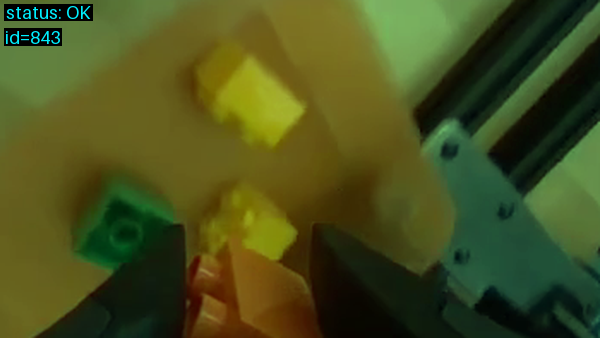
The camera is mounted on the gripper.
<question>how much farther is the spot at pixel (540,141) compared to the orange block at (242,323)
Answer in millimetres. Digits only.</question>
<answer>210</answer>
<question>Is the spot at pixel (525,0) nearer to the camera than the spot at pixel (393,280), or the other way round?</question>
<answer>spot at pixel (393,280)</answer>
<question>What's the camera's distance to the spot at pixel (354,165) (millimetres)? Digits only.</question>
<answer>269</answer>
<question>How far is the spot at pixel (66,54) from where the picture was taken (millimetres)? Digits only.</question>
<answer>197</answer>
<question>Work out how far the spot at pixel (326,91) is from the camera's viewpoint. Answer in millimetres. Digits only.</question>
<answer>249</answer>
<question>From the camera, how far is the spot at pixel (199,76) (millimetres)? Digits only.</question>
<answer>215</answer>
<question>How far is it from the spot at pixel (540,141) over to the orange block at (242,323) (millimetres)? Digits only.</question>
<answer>246</answer>
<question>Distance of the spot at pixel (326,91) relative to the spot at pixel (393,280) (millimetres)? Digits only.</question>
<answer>174</answer>
